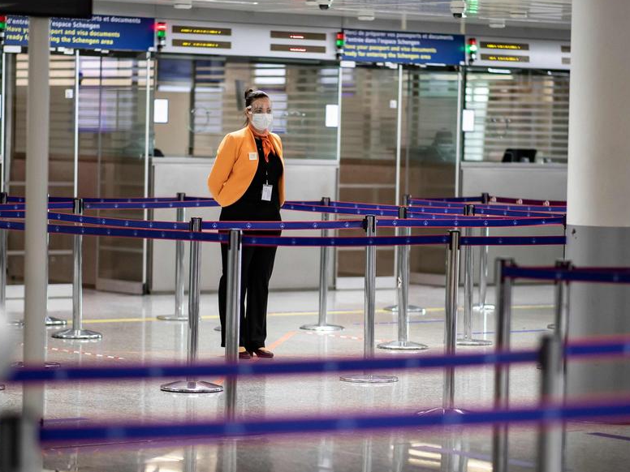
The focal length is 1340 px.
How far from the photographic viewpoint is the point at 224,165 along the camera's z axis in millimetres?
10532

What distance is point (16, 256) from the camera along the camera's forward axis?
15.5 metres

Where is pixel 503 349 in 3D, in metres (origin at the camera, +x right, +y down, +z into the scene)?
(0.89, 0.54, 6.37)

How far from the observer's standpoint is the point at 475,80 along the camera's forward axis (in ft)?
57.8

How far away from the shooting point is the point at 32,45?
21.0ft

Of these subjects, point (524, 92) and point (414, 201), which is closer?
point (414, 201)

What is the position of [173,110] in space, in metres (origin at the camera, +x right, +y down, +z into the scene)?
(-1.66, -1.47, 15.73)

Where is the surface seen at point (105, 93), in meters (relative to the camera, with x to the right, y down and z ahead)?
(-2.41, -1.64, 15.49)

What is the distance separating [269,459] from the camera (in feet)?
23.9

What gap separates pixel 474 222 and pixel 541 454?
6717mm

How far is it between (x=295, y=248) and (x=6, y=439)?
1297 centimetres

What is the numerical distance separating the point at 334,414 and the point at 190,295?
165 cm

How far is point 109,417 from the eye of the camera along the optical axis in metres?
8.36

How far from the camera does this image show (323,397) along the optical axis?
9288mm

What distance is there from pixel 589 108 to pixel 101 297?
7966 millimetres

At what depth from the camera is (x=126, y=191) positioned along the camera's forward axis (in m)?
15.6

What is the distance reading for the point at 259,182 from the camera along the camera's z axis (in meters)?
10.7

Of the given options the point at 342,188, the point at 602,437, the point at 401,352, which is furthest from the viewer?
the point at 342,188

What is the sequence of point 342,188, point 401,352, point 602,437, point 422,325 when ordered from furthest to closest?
point 342,188 → point 422,325 → point 401,352 → point 602,437

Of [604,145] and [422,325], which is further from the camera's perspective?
[422,325]

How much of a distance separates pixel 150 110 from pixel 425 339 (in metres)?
4.92

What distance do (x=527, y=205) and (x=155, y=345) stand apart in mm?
4865

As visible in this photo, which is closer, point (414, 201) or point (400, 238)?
point (400, 238)
